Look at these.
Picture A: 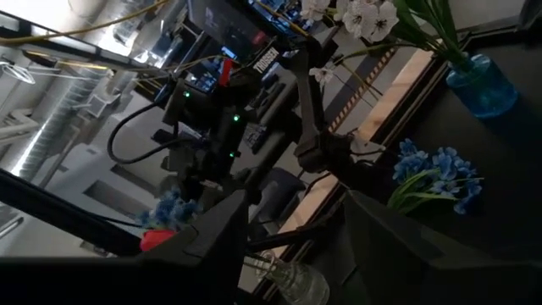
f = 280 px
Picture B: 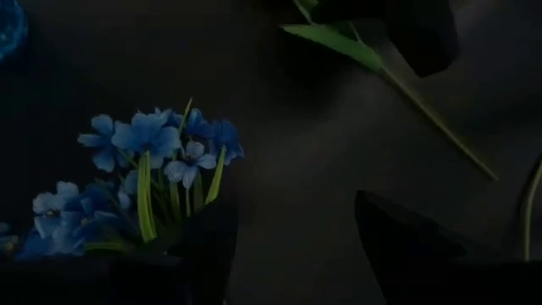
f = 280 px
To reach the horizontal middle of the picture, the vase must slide right.
